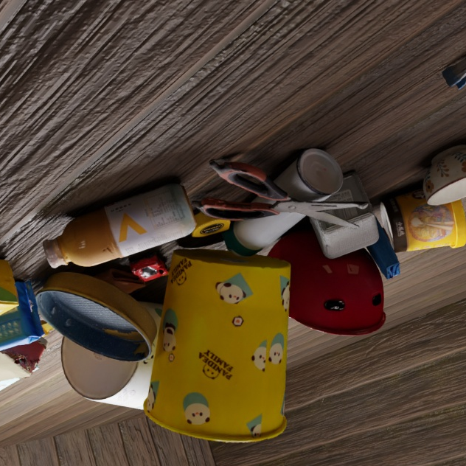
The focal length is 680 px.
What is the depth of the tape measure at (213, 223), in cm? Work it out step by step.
Edge pixels: (195, 224), (230, 224)
Actual size across the line of sight ≈ 5.0 cm
Size in pixels = 230 - 195 = 35 px
Distance from the camera = focal length · actual size / size in pixels = 680 · 5.0 / 35 = 97.1 cm
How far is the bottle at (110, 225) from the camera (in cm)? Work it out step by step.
Edge pixels: (46, 255), (191, 205)
Actual size across the line of sight ≈ 19.0 cm
Size in pixels = √((191 - 46)² + (255 - 205)²) = 153 px
Distance from the camera = focal length · actual size / size in pixels = 680 · 19.0 / 153 = 84.4 cm
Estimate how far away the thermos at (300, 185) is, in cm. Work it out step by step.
Edge pixels: (235, 252), (334, 158)
Actual size across the line of sight ≈ 19.2 cm
Size in pixels = √((334 - 235)² + (252 - 158)²) = 137 px
Distance from the camera = focal length · actual size / size in pixels = 680 · 19.2 / 137 = 95.3 cm
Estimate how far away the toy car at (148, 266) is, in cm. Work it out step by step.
Edge pixels: (131, 273), (165, 260)
Actual size across the line of sight ≈ 5.8 cm
Size in pixels = √((165 - 131)² + (273 - 260)²) = 36 px
Distance from the camera = focal length · actual size / size in pixels = 680 · 5.8 / 36 = 109.6 cm
